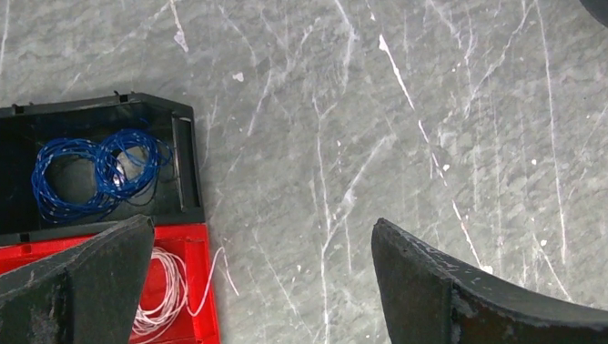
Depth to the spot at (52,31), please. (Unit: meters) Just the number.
0.418
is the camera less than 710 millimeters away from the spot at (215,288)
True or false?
true
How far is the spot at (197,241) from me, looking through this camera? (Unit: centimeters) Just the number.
37.2
